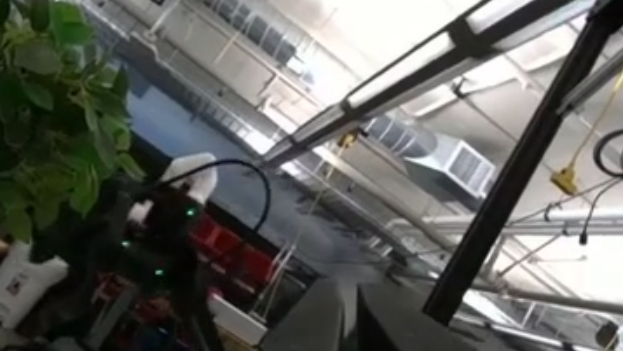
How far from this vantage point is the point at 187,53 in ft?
15.792

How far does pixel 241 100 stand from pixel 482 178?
7.257 ft

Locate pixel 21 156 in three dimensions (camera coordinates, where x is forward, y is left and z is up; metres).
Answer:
(0.377, 0.195, 0.013)

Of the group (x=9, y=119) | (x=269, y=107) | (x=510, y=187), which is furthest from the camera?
(x=269, y=107)

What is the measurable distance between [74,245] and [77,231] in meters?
0.018

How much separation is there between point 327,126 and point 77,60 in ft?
10.809

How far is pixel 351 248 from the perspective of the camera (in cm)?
524.1

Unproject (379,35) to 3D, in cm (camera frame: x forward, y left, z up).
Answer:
(373.0, -43.5, 89.5)

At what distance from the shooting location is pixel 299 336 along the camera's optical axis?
7.9 cm

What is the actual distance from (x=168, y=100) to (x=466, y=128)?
9.012 feet

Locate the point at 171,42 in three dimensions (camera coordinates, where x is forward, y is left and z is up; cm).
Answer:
(479.6, 117.5, 110.5)

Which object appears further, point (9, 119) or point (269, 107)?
point (269, 107)

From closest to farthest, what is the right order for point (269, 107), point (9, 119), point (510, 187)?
1. point (9, 119)
2. point (510, 187)
3. point (269, 107)

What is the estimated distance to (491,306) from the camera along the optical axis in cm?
525.6

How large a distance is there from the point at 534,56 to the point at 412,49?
890mm

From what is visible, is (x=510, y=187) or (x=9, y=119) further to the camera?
(x=510, y=187)

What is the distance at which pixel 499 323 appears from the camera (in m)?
5.176

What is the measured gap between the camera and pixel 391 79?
2.753m

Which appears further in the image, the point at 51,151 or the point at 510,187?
the point at 510,187

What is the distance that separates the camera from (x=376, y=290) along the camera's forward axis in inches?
3.89

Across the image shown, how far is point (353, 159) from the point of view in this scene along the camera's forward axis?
486.4cm

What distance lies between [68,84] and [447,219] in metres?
4.633

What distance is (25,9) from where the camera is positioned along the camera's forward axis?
354 millimetres
